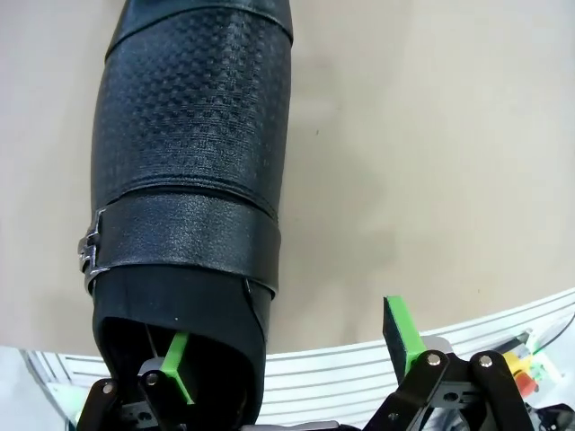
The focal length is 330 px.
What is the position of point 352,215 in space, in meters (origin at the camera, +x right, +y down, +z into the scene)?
(0.036, -0.004, 0.190)

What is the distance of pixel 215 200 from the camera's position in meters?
0.102

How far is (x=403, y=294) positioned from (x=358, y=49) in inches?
6.34

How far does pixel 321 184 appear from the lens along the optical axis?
0.593ft

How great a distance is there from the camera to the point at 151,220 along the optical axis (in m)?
0.096

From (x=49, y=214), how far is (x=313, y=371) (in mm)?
376

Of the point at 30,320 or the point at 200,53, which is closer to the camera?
the point at 200,53

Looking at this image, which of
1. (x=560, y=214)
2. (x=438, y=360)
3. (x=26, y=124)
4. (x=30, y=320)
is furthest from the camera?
(x=560, y=214)

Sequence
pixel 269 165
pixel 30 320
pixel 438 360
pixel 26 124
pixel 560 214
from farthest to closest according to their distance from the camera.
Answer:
pixel 560 214
pixel 30 320
pixel 26 124
pixel 269 165
pixel 438 360

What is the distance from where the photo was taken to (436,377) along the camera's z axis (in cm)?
8.5

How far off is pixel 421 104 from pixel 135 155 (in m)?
0.153

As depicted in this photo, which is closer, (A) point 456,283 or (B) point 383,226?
(B) point 383,226

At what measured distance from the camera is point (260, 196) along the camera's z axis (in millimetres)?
113

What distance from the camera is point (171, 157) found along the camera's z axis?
0.102 meters

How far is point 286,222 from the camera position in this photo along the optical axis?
18.6 cm

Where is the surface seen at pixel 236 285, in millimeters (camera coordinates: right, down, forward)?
(-18, 21, 102)

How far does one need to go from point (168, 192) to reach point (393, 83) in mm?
135

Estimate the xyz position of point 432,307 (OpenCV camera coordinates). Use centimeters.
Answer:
(10.6, 6.5, 22.5)

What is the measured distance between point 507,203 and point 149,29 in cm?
24.4

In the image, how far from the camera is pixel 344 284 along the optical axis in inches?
8.12

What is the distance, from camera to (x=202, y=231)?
0.098 meters

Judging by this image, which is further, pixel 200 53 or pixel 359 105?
pixel 359 105

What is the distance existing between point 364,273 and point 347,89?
11.4 centimetres
